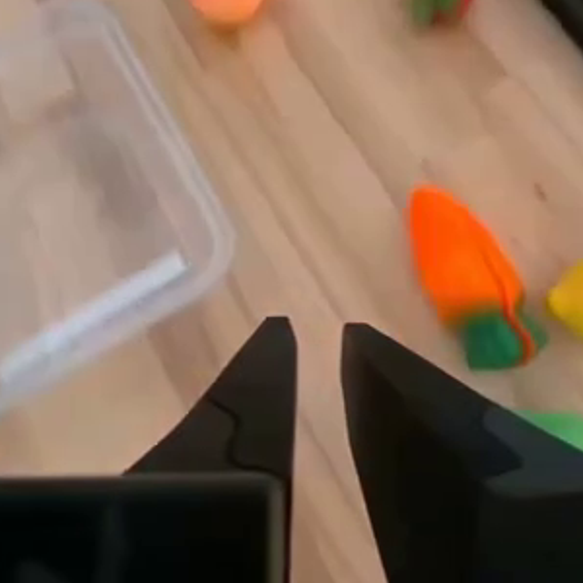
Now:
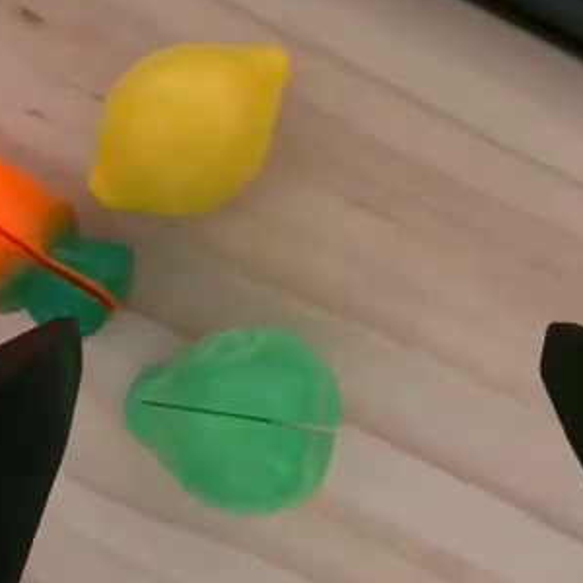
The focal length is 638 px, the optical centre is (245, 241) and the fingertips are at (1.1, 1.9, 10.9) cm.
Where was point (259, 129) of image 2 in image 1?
out of view
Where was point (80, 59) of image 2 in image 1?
[554, 229]
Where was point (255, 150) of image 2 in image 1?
out of view
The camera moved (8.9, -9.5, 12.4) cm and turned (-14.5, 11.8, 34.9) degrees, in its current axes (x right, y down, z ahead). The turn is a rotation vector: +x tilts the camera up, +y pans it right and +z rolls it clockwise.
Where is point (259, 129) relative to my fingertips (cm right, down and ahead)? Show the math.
In image 1: out of view, so can't triangulate
Depth by eye ~ 16.2 cm
Right of the camera = (x - centre x) * depth / focal length = (259 - 245) * 16.2 / 638 = 0.4 cm
Down from the camera = (y - centre y) * depth / focal length = (129 - 241) * 16.2 / 638 = -2.8 cm
From the fingertips = (right, down, depth) - fingertips = (0.4, -2.8, 16.2) - (1.1, 1.9, 10.9) = (-0.7, -4.7, 5.3) cm
Between the fingers? no
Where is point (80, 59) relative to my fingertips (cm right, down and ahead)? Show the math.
In image 1: (554, 229)
Lens distortion: small
Corrected for the turn = (554, 229) rotated by (14.5, -11.8, -34.9) degrees = (318, -60)
Shift in x = 318 - 80 = 238 px
Pixels from centre = 318 - 245 = 73 px
Depth = (focal length * move right - pixels from centre * move ahead) / shift = (638 * 8.9 - 73 * 12.4) / 238 = (5678.2 - 905.2) / 238 = 4773 / 238 = 20.1 cm
Right of the camera = (x - centre x) * depth / focal length = (80 - 245) * 20.1 / 638 = -5.2 cm
Down from the camera = (y - centre y) * depth / focal length = (59 - 241) * 20.1 / 638 = -5.7 cm
From the fingertips = (right, down, depth) - fingertips = (-5.2, -5.7, 20.1) - (1.1, 1.9, 10.9) = (-6.3, -7.6, 9.2) cm
Between the fingers? no
